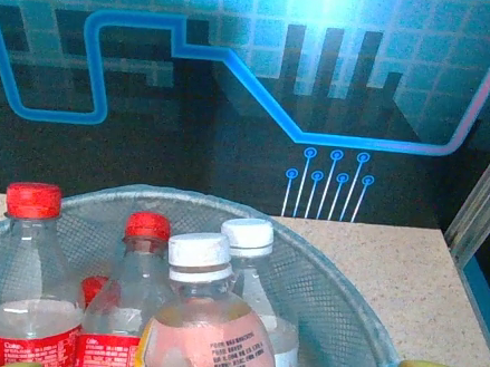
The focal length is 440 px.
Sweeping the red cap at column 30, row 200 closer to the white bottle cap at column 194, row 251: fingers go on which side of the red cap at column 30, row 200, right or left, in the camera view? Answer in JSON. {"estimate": "left"}
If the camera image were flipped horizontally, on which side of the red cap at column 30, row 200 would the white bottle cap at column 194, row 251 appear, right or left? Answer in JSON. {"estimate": "left"}
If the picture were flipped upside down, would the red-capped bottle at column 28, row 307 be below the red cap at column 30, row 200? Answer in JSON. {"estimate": "no"}
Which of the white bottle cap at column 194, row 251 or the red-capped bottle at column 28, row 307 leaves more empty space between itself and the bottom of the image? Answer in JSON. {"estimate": "the white bottle cap"}
